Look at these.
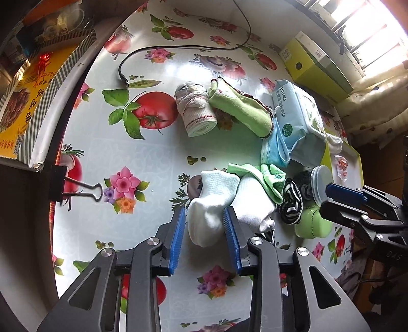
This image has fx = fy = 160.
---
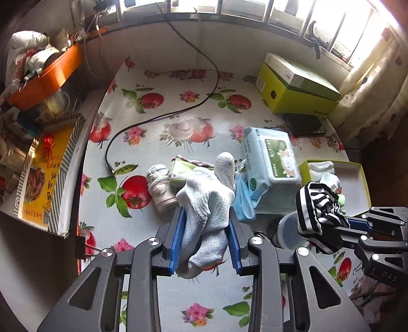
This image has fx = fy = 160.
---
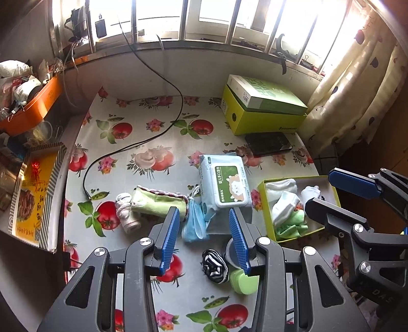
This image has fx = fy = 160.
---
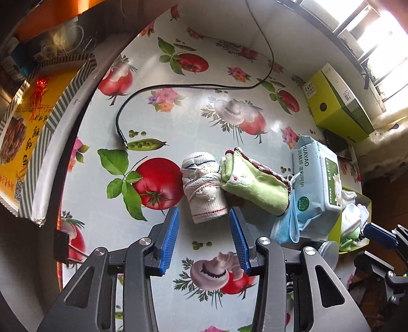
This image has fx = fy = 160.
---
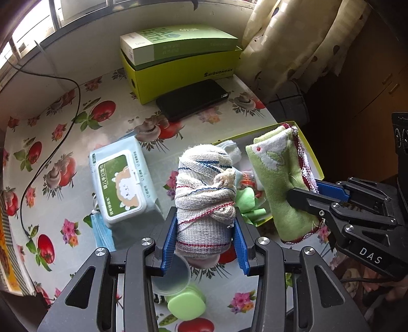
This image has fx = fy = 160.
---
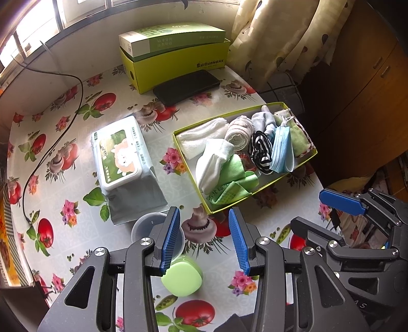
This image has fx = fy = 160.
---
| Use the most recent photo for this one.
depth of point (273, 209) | 27.1 cm. |
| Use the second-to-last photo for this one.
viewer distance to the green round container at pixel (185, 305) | 15.4 cm. |
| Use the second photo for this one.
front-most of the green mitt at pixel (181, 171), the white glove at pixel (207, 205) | The white glove. |
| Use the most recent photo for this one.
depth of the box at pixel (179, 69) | 33.3 cm. |
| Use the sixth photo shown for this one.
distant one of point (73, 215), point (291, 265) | Point (73, 215). |
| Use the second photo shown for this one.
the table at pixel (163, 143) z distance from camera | 32.9 cm. |
